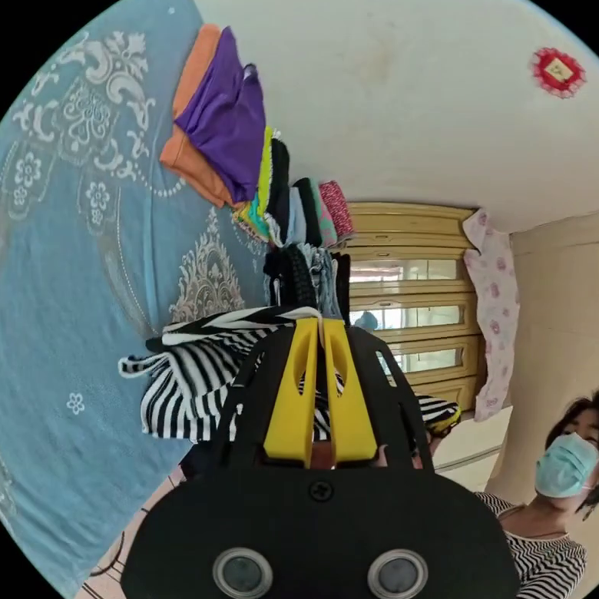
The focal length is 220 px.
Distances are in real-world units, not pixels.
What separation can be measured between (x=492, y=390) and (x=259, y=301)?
1.870 metres

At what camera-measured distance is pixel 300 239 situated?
950mm

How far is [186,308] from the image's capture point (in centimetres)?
36.1

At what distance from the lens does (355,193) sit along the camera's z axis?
139.6 centimetres

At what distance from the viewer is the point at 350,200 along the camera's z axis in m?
1.477

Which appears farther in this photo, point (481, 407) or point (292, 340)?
point (481, 407)

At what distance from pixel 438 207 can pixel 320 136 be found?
1096 millimetres

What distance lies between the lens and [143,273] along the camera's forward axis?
263 millimetres

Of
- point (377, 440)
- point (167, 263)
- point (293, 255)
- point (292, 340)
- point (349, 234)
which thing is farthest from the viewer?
point (349, 234)

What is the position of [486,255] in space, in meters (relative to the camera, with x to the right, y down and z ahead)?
(1.479, -0.413, 1.313)

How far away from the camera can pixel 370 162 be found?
1033 mm

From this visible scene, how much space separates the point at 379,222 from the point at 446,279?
2.187 ft

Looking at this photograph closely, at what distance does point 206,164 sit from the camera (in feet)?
1.172

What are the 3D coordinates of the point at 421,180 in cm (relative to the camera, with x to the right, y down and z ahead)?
(74.2, -78.2, 112.3)

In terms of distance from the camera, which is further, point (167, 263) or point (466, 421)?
point (466, 421)

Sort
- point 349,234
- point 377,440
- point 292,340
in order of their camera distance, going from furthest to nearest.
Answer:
point 349,234
point 292,340
point 377,440

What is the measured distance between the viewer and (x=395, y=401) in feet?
0.228

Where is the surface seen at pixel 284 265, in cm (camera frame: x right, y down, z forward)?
(-6.2, -14.1, 88.4)

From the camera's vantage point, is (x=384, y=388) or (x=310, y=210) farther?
(x=310, y=210)

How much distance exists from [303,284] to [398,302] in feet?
2.971

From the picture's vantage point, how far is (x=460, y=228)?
1352mm

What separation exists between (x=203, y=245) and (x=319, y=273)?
528 millimetres

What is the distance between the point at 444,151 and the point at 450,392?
166.8 centimetres
